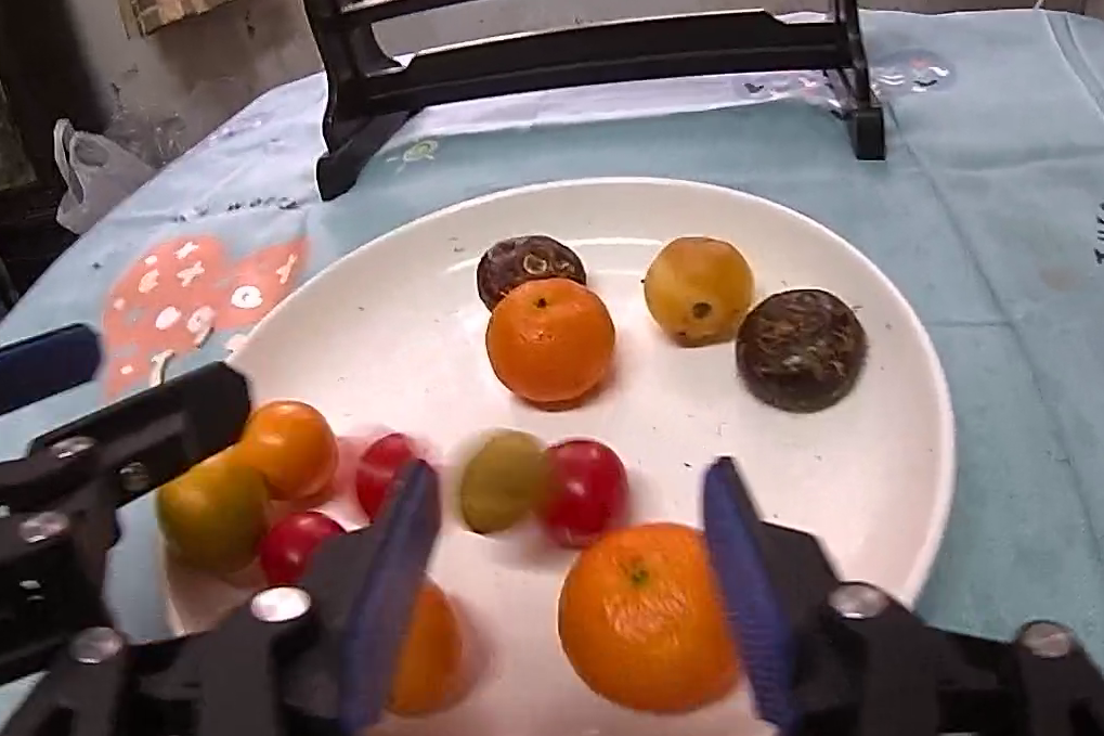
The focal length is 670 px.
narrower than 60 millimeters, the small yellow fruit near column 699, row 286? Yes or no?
yes

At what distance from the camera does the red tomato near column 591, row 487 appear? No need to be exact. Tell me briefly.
I'd say 175 millimeters.

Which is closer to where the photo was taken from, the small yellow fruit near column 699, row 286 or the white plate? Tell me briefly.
the small yellow fruit

